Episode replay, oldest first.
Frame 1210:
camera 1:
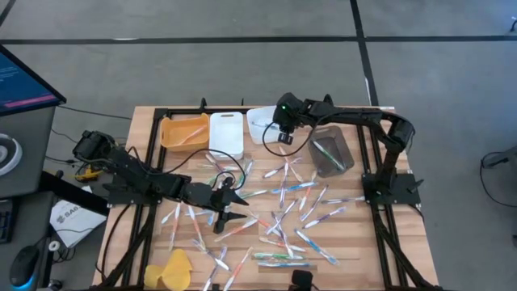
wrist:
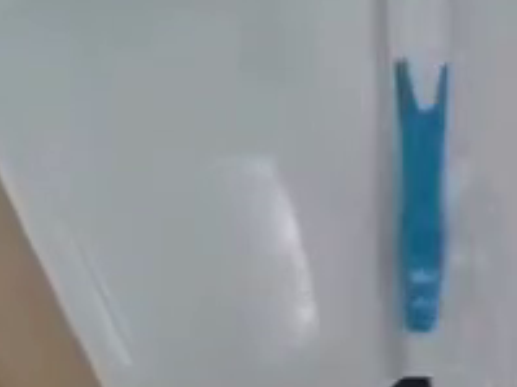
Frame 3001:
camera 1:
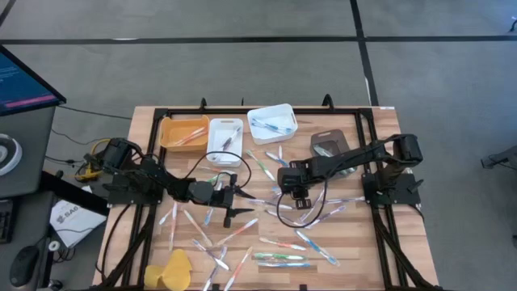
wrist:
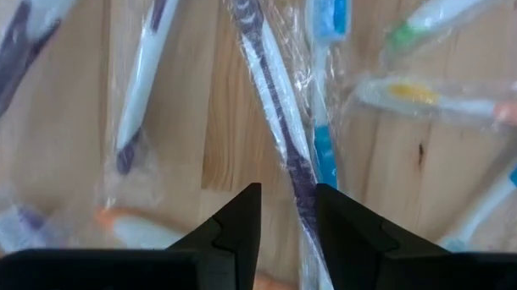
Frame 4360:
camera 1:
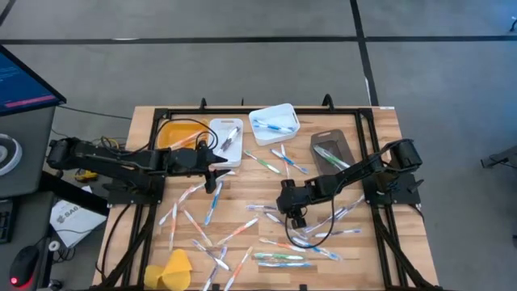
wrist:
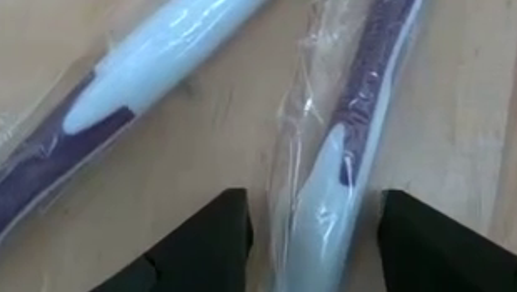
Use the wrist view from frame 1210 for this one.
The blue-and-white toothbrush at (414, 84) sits 8 in from the camera.
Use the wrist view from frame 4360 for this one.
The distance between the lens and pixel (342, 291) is 4 in.
